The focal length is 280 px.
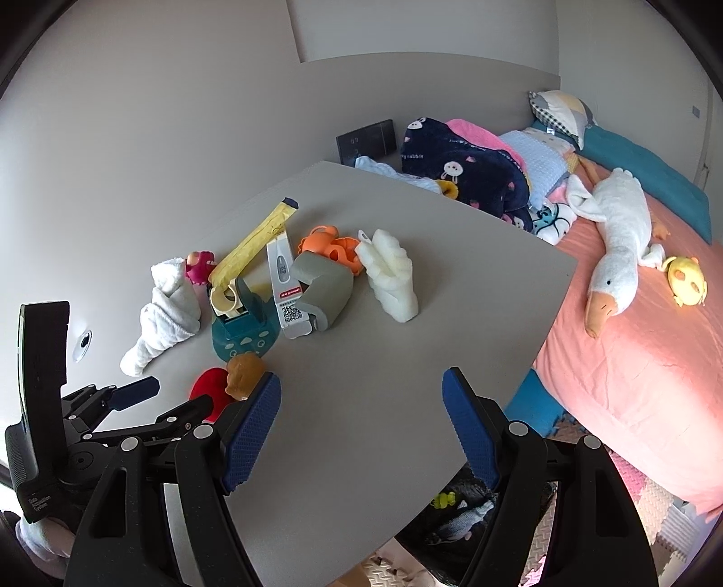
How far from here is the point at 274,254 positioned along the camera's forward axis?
289mm

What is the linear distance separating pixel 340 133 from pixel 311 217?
0.907 ft

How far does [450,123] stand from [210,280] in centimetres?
59.3

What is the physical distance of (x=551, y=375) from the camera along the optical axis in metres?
0.70

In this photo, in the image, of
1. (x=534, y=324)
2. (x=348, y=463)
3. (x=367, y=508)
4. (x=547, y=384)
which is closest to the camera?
(x=367, y=508)

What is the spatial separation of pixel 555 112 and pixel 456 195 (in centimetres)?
136.4

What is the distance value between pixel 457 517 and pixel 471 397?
827mm

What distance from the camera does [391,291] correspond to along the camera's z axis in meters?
0.21

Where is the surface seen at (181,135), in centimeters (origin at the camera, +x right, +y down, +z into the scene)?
(-28.1, -26.3, 30.5)

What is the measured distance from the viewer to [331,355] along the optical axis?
0.23 meters

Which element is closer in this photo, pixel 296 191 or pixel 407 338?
pixel 407 338

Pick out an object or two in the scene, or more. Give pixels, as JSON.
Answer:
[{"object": "bed", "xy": [633, 361]}]

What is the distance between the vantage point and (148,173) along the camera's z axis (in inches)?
11.77

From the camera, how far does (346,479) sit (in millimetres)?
165

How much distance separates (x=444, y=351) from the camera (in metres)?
0.22

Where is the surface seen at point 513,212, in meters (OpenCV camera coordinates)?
(0.320, -0.193, 0.501)

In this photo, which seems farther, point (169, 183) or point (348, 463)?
point (169, 183)

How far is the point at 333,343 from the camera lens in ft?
0.78
